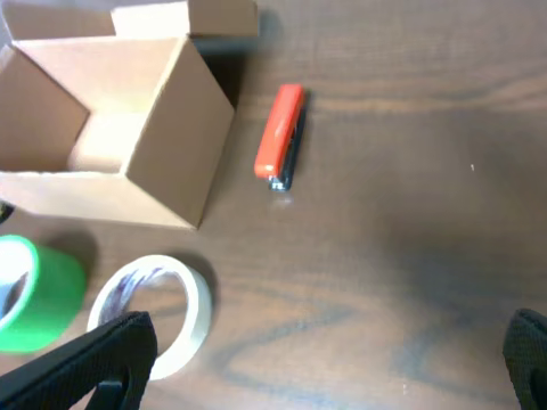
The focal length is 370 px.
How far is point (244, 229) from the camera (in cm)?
32.2
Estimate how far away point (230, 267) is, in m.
0.31
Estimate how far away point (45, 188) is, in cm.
28.6
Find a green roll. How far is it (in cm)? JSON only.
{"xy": [7, 288], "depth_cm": 33.7}
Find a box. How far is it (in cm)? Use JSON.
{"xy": [100, 112], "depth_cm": 42.2}
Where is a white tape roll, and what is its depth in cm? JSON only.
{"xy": [152, 267], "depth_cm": 30.7}
